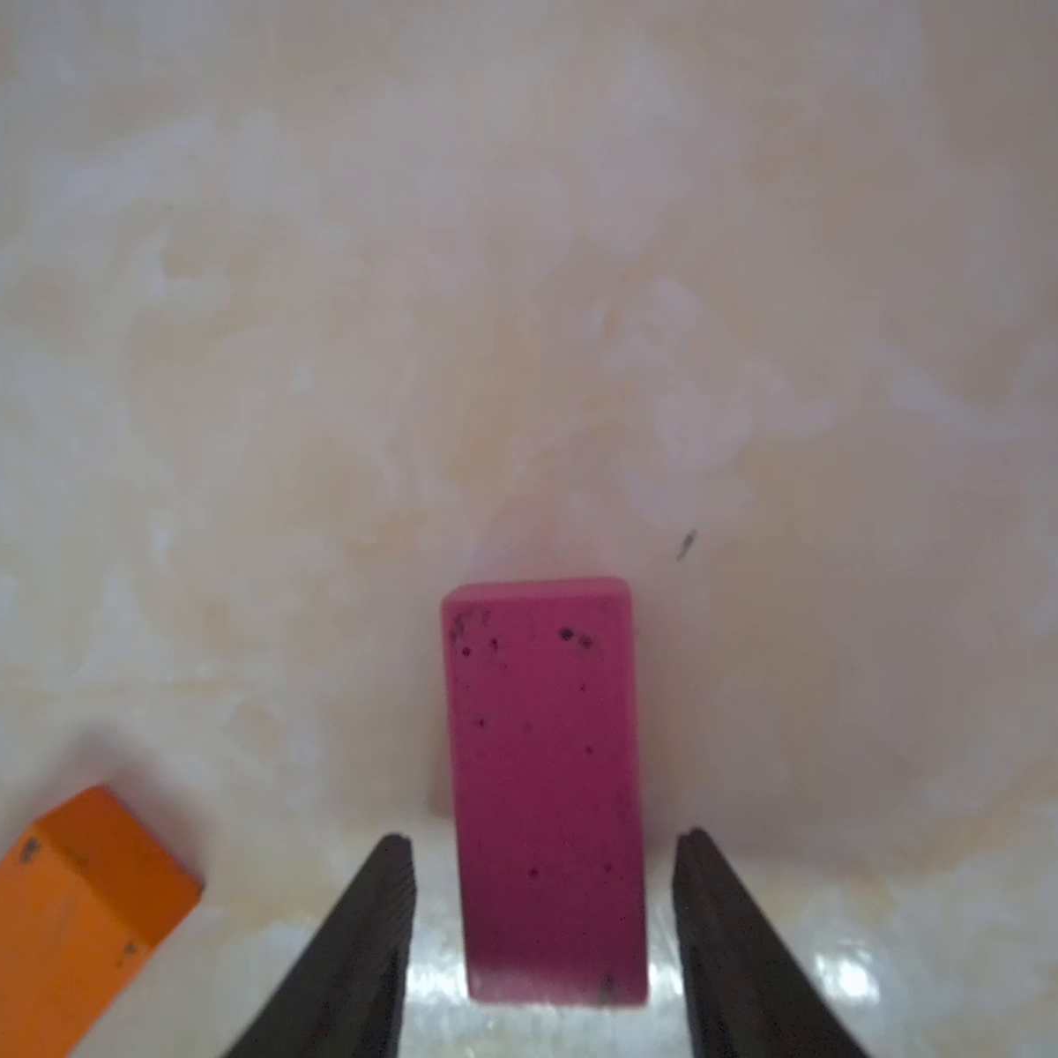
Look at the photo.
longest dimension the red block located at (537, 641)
0.062 m
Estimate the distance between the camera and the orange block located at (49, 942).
0.101 m
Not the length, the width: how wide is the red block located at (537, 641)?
0.028 m
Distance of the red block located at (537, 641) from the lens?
0.089 m
